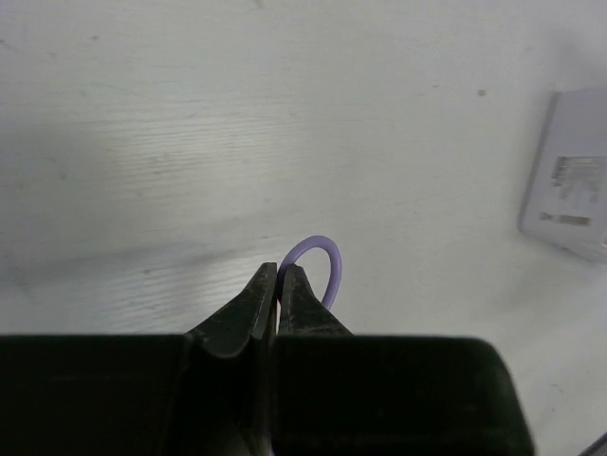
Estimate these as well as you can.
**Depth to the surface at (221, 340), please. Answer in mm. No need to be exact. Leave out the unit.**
75

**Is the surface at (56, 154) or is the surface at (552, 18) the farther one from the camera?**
surface at (552, 18)

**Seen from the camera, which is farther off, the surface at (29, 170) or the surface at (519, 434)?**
surface at (29, 170)

